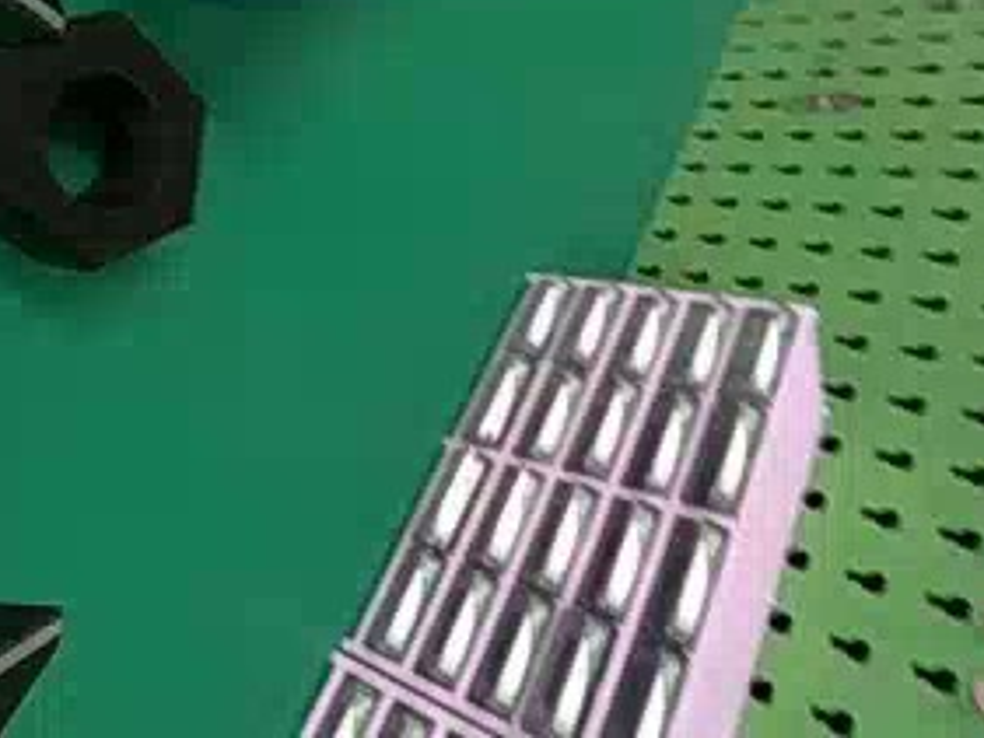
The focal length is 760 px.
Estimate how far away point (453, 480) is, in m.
0.547
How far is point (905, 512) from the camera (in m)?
0.550
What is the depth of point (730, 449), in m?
0.467
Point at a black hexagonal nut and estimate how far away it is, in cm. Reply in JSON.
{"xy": [99, 75], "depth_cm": 29.1}
